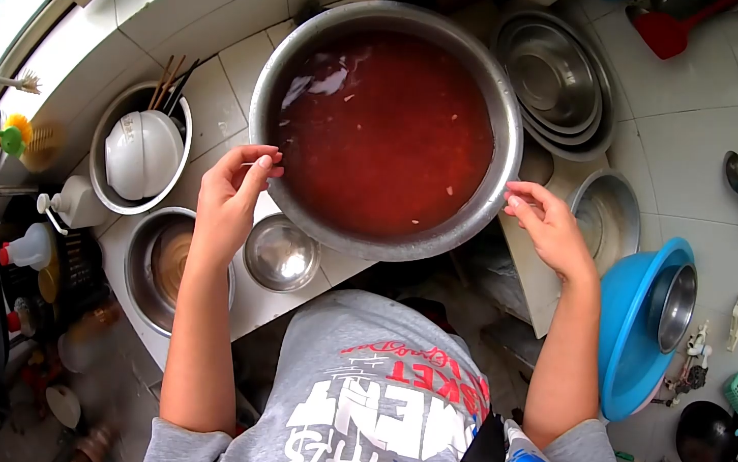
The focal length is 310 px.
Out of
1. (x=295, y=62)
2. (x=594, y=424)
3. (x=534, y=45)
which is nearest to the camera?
(x=594, y=424)

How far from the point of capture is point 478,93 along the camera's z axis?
0.498 metres

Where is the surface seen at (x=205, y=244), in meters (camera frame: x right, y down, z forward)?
(-0.157, 0.010, 0.273)

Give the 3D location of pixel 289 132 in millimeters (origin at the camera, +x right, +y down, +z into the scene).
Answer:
(-122, -153, 458)

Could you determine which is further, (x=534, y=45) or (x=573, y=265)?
(x=534, y=45)

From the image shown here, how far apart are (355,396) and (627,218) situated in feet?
2.419

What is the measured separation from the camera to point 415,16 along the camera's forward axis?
1.412 ft

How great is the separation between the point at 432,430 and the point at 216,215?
0.924 feet

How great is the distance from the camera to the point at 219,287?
28.5 cm

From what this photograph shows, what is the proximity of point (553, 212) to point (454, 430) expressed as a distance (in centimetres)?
26.0

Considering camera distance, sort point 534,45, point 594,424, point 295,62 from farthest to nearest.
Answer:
point 534,45 > point 295,62 > point 594,424

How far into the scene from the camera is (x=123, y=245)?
0.478 meters

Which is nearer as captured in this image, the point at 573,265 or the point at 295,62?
the point at 573,265

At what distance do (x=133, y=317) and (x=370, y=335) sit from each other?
0.498 m

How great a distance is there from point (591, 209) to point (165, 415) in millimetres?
903

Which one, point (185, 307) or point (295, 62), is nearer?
point (185, 307)

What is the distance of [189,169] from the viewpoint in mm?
485

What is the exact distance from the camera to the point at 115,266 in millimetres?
480

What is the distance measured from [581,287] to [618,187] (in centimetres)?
48.9

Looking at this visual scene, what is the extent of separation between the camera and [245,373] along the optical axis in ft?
3.791

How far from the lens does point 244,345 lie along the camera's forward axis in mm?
1425

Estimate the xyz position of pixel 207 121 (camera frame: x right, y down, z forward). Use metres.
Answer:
(-0.298, -0.206, 0.500)

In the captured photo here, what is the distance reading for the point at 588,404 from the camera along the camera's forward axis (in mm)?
263
